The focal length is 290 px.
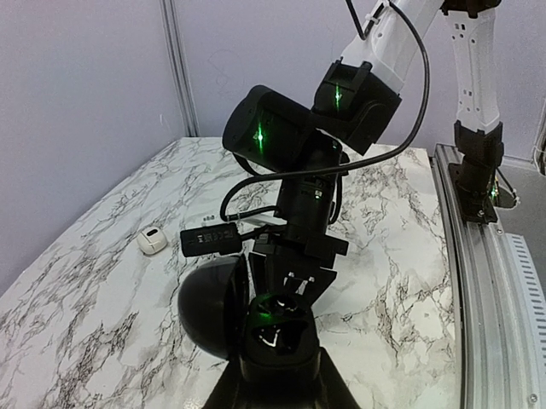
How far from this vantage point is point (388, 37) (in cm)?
23.2

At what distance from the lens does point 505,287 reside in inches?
11.58

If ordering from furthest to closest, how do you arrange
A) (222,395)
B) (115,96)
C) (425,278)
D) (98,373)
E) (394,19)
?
(115,96) → (425,278) → (98,373) → (394,19) → (222,395)

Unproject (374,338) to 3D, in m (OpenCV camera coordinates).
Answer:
(0.103, 0.137, 0.276)

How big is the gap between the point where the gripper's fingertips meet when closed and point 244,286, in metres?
0.032

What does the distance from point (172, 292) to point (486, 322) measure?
400mm

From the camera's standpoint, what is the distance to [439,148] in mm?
637

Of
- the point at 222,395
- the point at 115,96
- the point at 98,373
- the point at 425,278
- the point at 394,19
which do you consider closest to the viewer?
the point at 222,395

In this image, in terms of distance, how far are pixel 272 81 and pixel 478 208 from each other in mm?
580

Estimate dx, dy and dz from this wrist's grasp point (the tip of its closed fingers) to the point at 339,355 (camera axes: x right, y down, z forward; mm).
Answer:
(62, 97, 174)

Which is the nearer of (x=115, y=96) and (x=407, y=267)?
(x=407, y=267)

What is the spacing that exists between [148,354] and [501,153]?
59.5 centimetres

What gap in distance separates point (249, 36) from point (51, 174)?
581 mm

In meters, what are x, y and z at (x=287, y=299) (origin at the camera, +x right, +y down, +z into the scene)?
(0.003, 0.029, 0.092)

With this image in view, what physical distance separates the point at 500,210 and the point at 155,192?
687mm

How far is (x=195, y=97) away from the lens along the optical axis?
0.826 m

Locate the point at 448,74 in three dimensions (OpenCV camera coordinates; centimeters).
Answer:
(40.0, -31.9, 54.5)

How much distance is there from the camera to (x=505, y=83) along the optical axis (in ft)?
1.581

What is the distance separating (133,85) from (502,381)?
906 mm

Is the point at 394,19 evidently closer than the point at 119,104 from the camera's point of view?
Yes

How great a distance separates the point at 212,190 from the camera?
55.8cm

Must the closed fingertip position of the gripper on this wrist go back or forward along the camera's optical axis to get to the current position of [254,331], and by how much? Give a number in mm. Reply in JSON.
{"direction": "back", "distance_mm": 18}

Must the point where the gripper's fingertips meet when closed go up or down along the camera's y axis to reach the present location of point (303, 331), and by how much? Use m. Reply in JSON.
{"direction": "up", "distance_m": 0.018}

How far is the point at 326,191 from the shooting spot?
278 mm

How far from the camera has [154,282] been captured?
0.373 metres

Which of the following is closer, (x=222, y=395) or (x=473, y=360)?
(x=222, y=395)

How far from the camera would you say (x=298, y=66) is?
0.669 meters
